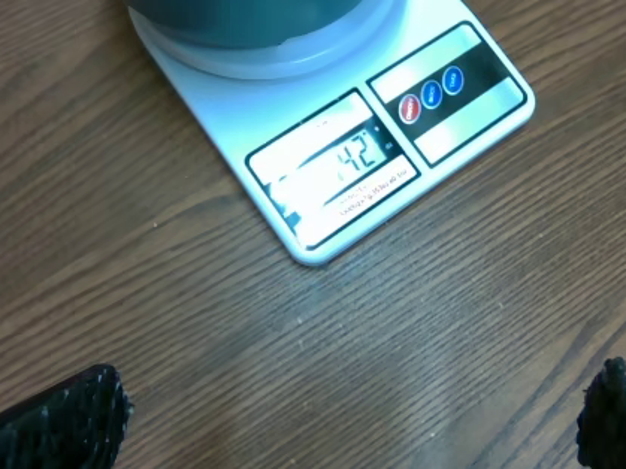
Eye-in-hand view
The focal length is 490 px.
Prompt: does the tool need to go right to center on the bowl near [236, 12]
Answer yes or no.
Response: no

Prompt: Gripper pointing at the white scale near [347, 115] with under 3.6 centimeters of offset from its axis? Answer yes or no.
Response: yes

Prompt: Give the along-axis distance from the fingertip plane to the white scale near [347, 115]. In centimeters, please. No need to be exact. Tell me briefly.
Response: To be level with the white scale near [347, 115], the gripper must still advance 17 centimeters.

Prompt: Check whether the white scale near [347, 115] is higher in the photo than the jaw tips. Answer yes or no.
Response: Yes.

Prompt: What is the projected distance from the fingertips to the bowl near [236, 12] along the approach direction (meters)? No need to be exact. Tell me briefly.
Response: The approach-axis offset between the TCP and the bowl near [236, 12] is 0.13 meters.

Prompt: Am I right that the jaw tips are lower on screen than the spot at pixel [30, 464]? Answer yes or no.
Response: No.

